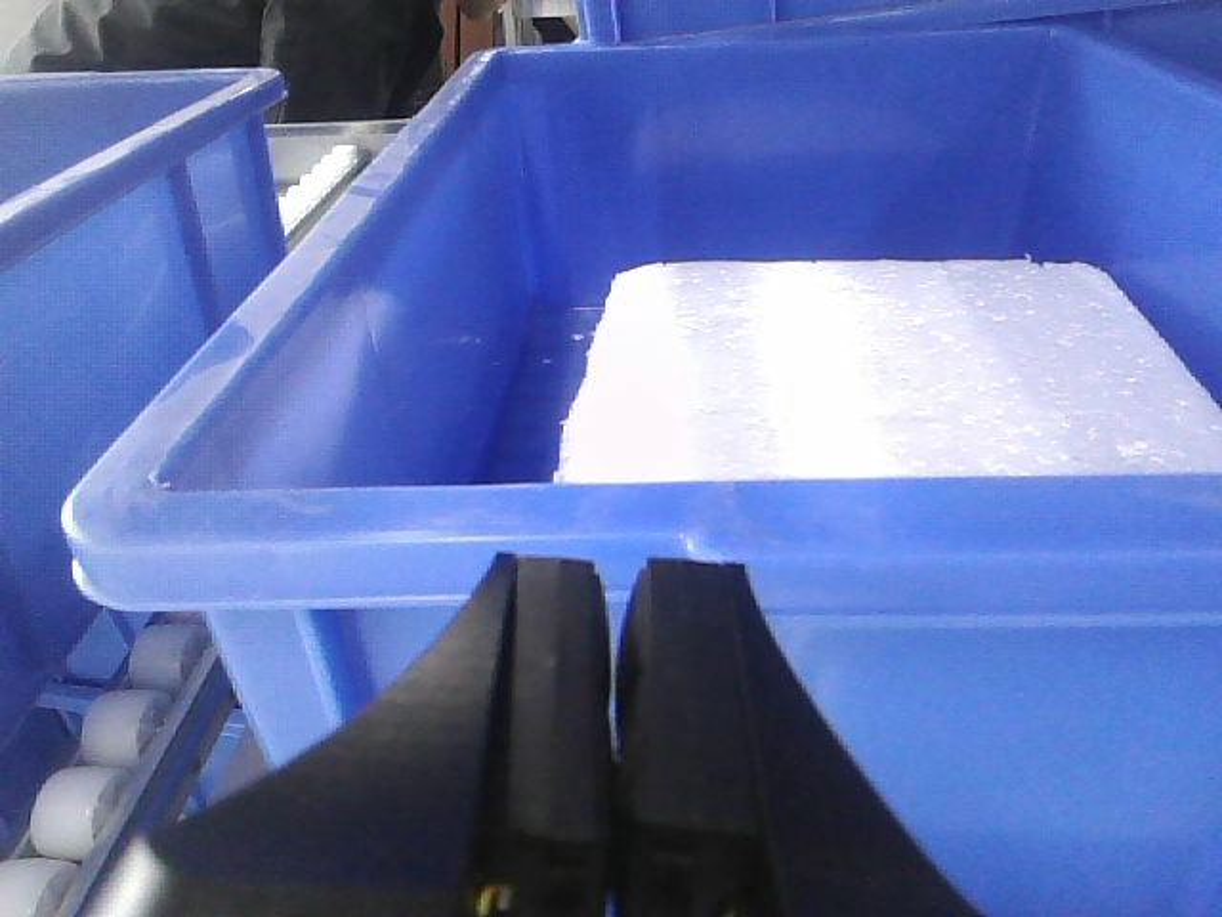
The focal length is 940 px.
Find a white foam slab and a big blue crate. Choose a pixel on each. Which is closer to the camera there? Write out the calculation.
White foam slab: pixel (736, 371), depth ≈ 40.4 cm
Big blue crate: pixel (1007, 640), depth ≈ 17.2 cm
Depths: 17.2 < 40.4
Answer: big blue crate
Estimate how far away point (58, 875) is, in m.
0.286
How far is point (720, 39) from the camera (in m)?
0.567
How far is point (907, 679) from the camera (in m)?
0.179
